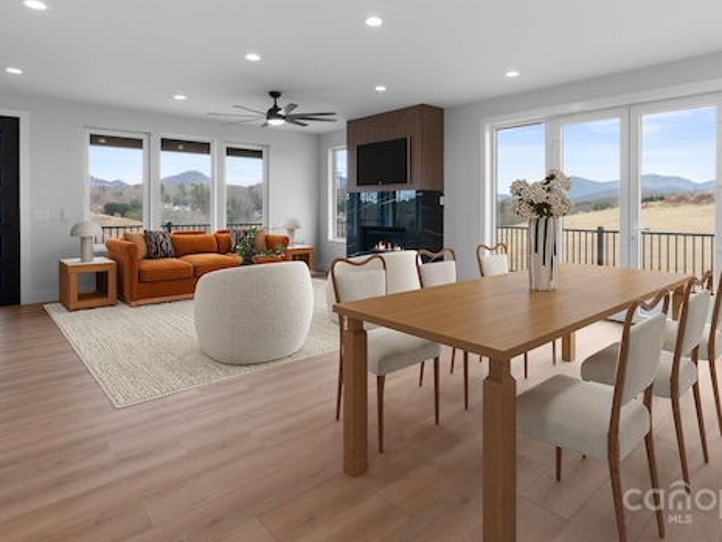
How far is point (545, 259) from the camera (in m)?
2.408
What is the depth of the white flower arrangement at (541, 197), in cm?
239.5
